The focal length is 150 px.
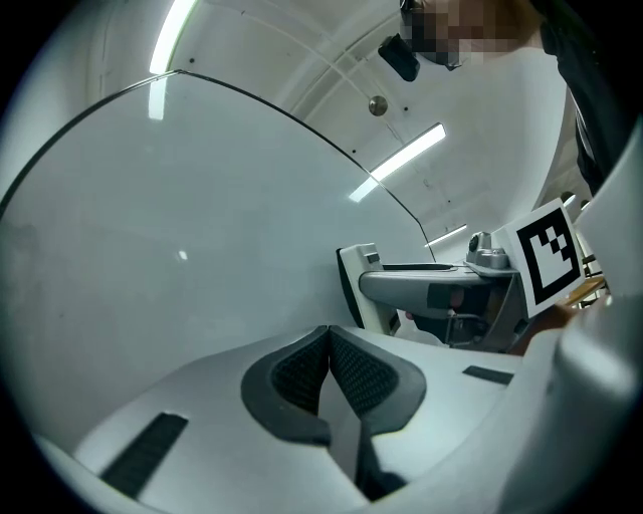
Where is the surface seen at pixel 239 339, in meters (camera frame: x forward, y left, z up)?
(0.102, 0.067, -0.068)

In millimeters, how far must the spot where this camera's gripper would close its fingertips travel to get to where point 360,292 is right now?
53

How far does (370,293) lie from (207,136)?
289 mm

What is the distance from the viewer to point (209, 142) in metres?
0.145

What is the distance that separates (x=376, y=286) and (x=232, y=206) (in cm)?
16.7

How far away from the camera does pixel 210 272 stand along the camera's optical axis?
10.8 cm

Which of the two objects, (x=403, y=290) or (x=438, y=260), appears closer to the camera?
(x=403, y=290)

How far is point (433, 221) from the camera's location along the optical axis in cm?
423.8

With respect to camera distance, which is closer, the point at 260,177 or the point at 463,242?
the point at 260,177

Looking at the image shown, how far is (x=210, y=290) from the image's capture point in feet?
0.337

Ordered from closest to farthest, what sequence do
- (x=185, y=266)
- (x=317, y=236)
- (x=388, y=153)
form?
(x=185, y=266), (x=317, y=236), (x=388, y=153)

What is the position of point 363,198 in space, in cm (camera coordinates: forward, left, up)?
(38.0, -10.6, 14.8)

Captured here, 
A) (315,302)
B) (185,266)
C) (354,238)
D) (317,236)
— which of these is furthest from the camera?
(354,238)

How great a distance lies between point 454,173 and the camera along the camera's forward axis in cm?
256.9

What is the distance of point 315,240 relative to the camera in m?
0.202

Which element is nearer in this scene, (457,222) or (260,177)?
(260,177)

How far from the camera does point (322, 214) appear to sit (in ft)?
0.770

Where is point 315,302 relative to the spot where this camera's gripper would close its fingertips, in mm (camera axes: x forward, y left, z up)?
(53, 16, -1)

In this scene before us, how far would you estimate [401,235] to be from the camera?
0.477 meters

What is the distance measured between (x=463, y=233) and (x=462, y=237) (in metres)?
0.138

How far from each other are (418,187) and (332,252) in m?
3.883

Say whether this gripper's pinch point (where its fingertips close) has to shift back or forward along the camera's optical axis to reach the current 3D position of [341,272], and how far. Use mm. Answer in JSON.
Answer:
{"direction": "forward", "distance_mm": 52}

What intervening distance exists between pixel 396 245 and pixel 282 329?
0.378 meters

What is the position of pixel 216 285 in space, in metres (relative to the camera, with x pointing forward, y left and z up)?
(0.107, 0.087, -0.026)

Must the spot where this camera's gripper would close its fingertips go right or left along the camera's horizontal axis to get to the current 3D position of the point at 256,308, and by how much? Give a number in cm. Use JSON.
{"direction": "left", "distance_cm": 6.6}

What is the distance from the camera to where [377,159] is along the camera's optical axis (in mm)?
2324
